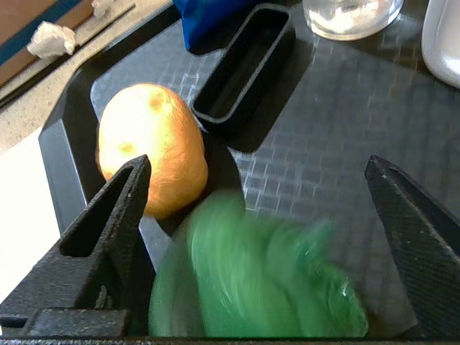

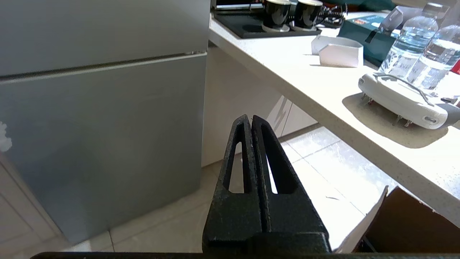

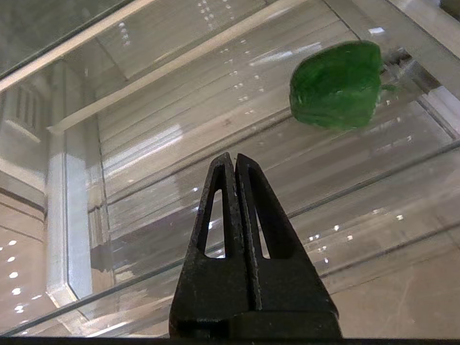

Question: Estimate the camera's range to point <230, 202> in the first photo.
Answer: approx. 19.5 centimeters

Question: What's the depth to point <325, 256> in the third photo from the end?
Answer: approx. 17.0 centimeters

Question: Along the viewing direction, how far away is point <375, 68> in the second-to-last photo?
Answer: approx. 72.9 centimeters

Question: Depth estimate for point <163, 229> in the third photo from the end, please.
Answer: approx. 20.9 centimeters

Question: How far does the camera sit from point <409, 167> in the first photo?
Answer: approx. 17.2 centimeters

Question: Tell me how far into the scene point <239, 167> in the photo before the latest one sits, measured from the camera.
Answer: approx. 139.8 centimeters

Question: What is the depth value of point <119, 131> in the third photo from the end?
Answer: approx. 18.4 centimeters

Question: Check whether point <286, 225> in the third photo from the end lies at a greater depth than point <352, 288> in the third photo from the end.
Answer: yep

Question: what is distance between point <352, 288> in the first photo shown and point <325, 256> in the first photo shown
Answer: approx. 2.1 centimeters

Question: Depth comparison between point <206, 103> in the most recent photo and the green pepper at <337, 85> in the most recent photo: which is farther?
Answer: point <206, 103> in the most recent photo

